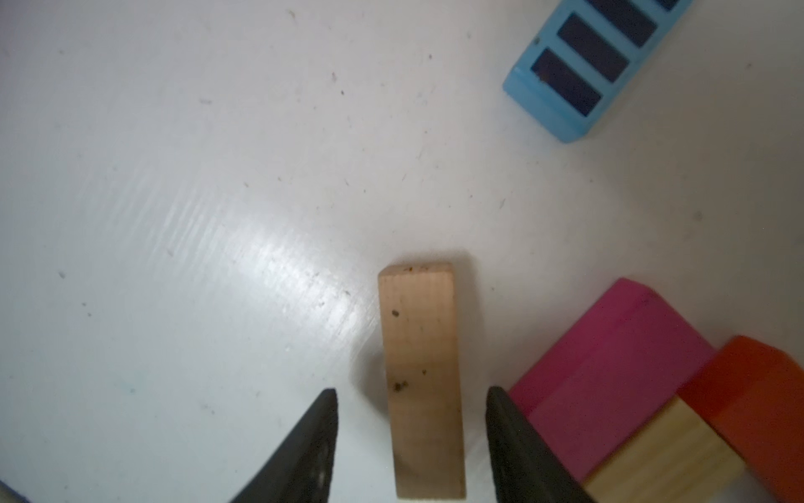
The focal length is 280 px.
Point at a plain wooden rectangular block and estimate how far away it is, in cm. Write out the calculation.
Position in the image: (419, 348)
Opposite edges: (387, 384), (459, 380)
Size in pixels = sqrt((459 - 387)**2 + (384 - 380)**2) = 72 px
Actual size ~ 2.4 cm
Distance from the camera = focal length * actual size / size in pixels = 280 * 2.4 / 72 = 9.3 cm
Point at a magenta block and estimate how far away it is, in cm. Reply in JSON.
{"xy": [610, 369], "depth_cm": 9.1}
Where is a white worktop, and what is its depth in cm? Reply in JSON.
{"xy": [174, 175], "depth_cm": 10.4}
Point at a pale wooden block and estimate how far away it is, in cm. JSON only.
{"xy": [660, 453], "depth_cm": 9.1}
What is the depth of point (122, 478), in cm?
11.8
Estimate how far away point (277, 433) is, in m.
0.114
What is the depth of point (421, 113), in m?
0.097
